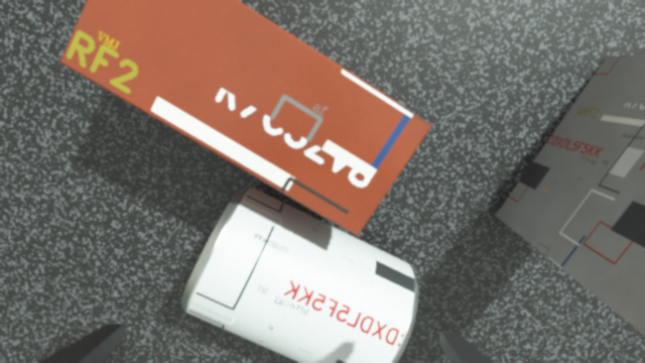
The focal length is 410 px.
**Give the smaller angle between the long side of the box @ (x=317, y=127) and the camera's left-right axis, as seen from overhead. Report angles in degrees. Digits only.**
32

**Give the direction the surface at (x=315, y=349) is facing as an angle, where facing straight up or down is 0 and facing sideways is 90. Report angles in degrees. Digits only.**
16

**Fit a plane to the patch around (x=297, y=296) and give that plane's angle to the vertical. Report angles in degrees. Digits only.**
73

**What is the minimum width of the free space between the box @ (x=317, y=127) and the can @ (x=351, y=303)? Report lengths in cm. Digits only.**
1.6

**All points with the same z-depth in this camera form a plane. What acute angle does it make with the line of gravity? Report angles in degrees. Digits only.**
76

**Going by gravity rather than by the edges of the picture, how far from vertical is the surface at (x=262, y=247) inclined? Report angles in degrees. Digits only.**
50

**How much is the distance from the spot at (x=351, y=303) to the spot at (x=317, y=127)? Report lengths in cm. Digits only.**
8.8

